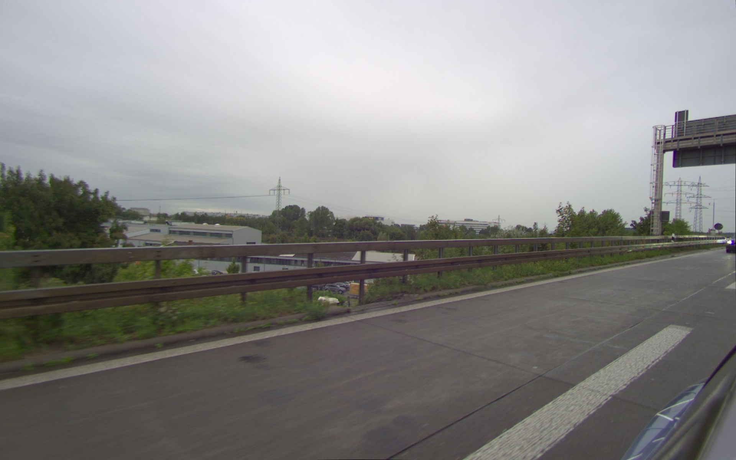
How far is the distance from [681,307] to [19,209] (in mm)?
43626

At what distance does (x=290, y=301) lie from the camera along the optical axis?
57756 millimetres

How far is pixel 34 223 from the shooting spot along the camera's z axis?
3023cm

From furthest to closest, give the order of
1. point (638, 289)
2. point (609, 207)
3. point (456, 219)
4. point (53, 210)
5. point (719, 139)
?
point (609, 207) > point (53, 210) > point (719, 139) > point (456, 219) > point (638, 289)

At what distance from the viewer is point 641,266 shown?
14870 millimetres

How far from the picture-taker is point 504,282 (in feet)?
33.2

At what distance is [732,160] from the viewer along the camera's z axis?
28.0m

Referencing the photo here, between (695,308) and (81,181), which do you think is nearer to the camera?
(695,308)

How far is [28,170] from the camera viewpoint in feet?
108

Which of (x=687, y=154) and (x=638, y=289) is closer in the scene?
(x=638, y=289)

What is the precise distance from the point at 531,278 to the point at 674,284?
137 inches

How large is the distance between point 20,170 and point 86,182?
189 inches

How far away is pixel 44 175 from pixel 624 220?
88.5 metres

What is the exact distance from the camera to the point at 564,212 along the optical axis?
84.2 feet

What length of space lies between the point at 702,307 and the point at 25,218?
40299mm

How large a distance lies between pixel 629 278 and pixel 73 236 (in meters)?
37.4

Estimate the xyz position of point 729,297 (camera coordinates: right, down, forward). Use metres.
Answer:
(7.83, 1.48, 8.13)

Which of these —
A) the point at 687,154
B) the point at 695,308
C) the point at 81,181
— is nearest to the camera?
the point at 695,308

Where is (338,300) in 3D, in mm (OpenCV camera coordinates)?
(-3181, 9350, 49329)

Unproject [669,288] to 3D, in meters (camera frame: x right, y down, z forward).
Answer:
(7.51, 1.49, 9.35)

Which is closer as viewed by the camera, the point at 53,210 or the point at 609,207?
the point at 53,210

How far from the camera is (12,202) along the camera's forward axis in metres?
30.9

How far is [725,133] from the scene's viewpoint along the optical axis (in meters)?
27.5
